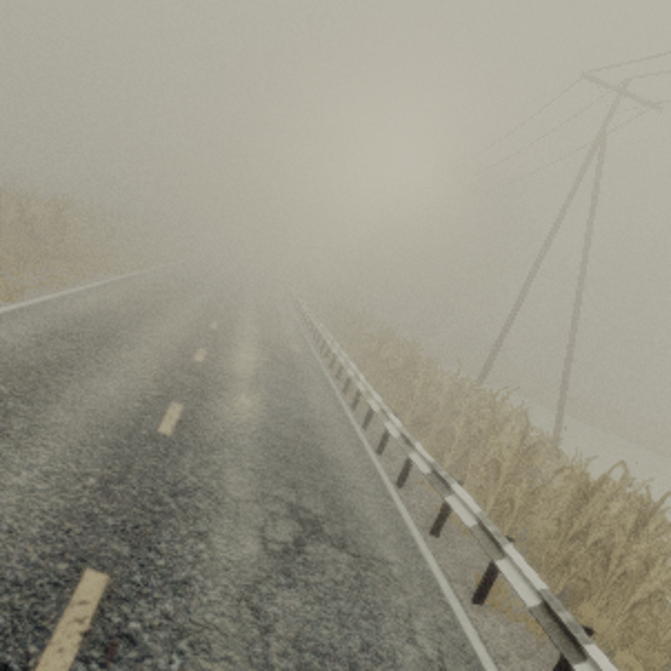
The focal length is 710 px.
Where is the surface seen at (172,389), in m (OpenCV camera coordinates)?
(-2.68, 0.95, 11.52)

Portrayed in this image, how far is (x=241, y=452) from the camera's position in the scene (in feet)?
31.5

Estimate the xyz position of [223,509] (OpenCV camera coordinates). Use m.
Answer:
(-1.19, 1.86, 7.24)

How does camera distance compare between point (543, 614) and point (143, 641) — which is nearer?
point (143, 641)

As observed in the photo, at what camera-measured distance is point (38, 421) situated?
7.76 meters

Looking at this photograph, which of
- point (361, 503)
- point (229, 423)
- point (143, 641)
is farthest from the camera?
point (229, 423)

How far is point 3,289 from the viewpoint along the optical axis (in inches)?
584

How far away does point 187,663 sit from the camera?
170 inches

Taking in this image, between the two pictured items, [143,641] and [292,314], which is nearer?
[143,641]

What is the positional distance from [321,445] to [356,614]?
5947mm

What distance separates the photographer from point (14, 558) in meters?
4.76

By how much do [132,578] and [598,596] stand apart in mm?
6305

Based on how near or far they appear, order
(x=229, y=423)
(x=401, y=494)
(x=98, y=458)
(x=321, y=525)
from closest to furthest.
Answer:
(x=98, y=458) < (x=321, y=525) < (x=229, y=423) < (x=401, y=494)

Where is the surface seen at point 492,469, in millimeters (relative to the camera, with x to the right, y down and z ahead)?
(3068, 2720, 13928)

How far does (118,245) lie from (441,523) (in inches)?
1154

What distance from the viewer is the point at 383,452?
47.2 feet

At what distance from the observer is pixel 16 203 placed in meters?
22.9

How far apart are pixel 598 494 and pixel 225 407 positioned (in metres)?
5.91

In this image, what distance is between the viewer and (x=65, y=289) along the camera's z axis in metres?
18.5

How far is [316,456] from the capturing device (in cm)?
1111

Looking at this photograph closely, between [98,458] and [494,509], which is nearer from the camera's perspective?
[98,458]
